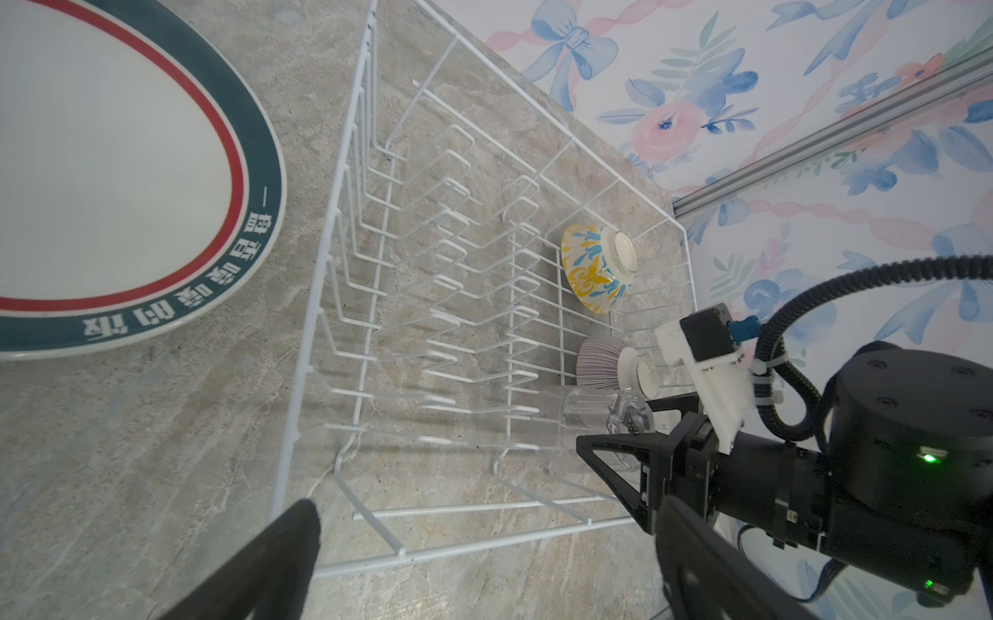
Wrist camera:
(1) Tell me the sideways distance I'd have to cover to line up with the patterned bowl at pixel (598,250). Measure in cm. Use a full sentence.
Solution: Taken left-right from the claw, the patterned bowl at pixel (598,250) is located 13.9 centimetres right.
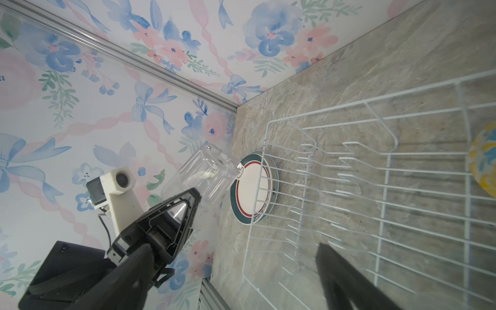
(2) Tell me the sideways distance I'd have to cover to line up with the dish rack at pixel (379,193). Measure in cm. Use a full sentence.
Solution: Taken left-right from the claw, the dish rack at pixel (379,193) is located 25.5 centimetres right.
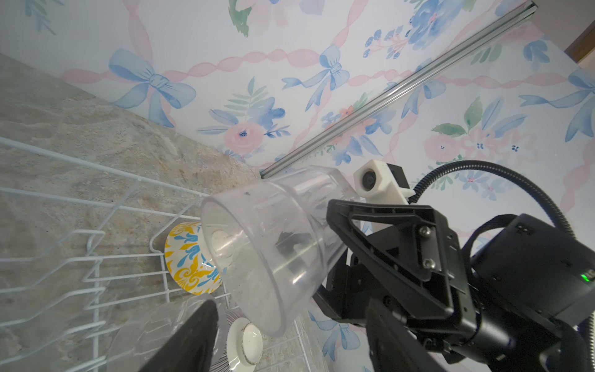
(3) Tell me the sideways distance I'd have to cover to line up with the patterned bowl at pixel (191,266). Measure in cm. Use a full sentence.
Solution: Taken left-right from the claw, the patterned bowl at pixel (191,266) is located 14.6 centimetres left.
